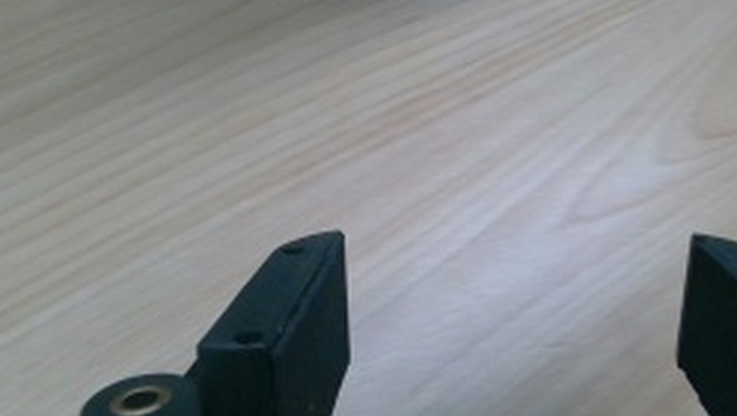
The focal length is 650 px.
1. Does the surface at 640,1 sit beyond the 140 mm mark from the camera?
yep
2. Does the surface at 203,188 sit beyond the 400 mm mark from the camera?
nope
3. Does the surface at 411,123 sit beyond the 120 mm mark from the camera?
yep
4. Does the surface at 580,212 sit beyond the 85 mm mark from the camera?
yep
